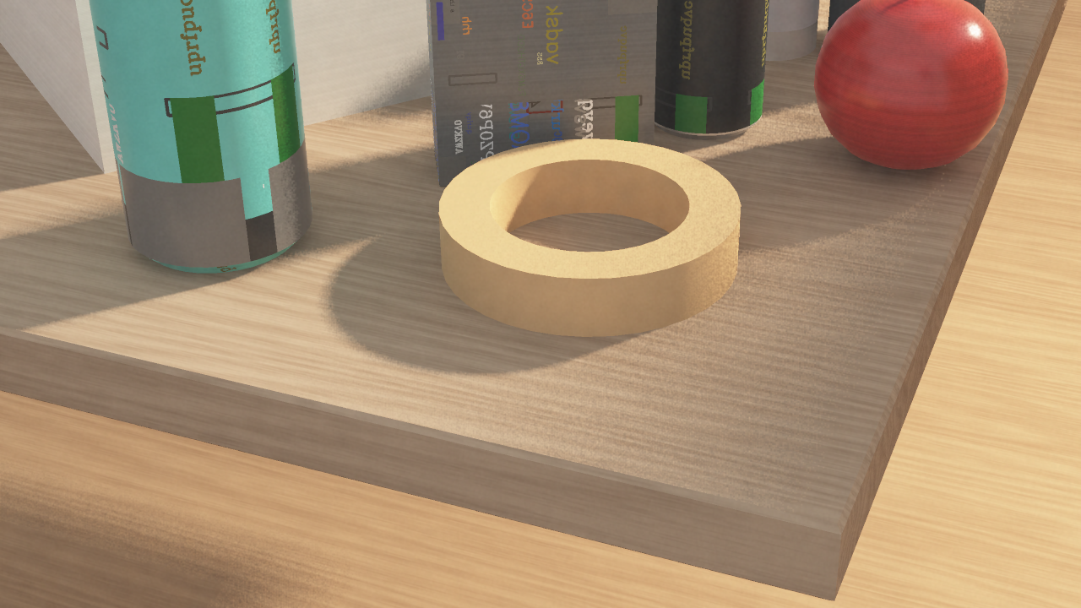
How much distance separates the camera from the point at (626, 391)? [m] Number only.
Answer: 0.550
Let me know whether the point at (277, 6) is farther from the camera than 0.8 m.
Answer: no
In three-dimensional space, how far apart are the point at (626, 391) and the point at (673, 35)? [m] Number only.
Answer: 0.207
How much distance separates the camera from the point at (274, 141)? [m] Number only.
Answer: 0.603
Tell me how far into the scene the point at (673, 35) sits, measured from the camera. [m] Number only.
Answer: 0.695
Which has more distance from the camera: the point at (334, 529) or the point at (959, 100)?
Answer: point at (334, 529)
Where along the depth axis is the point at (301, 2), counting from the camera? [m] Number only.
Answer: 0.710
Please estimate how far the point at (959, 100) lies from the point at (277, 6). [m] Number only.
Answer: 0.271
